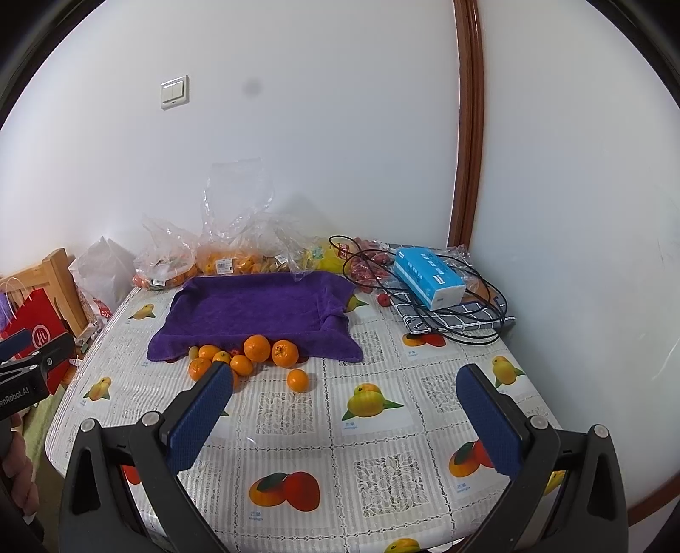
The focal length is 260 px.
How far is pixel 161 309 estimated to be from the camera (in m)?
0.508

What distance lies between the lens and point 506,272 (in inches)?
21.50

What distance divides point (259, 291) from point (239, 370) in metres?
0.241

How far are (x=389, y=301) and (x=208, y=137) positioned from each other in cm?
62.2

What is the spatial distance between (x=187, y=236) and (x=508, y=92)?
84.0cm

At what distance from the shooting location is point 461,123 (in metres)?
0.571

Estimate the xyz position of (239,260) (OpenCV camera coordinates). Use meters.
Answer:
(-0.263, -0.070, 0.615)

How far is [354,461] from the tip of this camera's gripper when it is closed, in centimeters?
22.3

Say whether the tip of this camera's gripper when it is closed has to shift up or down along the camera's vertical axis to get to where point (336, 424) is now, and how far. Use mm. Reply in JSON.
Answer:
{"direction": "down", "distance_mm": 142}

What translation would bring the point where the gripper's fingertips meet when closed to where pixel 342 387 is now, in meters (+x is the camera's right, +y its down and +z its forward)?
(-0.005, 0.109, 0.241)

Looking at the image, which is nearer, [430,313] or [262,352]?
[262,352]

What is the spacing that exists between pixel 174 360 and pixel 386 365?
37.8 cm

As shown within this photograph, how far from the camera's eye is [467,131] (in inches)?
22.05

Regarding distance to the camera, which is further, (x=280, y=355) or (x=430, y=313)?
(x=430, y=313)

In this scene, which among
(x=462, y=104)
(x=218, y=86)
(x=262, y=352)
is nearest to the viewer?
(x=262, y=352)

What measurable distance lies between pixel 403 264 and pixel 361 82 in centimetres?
48.0

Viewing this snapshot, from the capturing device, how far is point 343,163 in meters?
0.629

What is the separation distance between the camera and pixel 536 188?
1.326 ft

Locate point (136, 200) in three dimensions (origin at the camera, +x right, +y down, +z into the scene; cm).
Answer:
(-64.2, -27.1, 57.9)

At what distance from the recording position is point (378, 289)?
1.907ft

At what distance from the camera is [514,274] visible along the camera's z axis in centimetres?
51.8

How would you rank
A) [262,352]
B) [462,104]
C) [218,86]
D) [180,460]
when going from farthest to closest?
[462,104] → [218,86] → [262,352] → [180,460]

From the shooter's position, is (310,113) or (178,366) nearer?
(178,366)

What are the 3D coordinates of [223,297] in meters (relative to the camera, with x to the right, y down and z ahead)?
(-0.277, 0.020, 0.550)

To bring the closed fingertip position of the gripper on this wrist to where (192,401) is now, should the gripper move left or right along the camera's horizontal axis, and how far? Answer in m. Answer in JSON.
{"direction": "left", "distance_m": 0.056}

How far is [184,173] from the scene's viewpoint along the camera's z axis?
57.5 centimetres

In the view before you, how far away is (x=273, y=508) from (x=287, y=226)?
58.6 centimetres
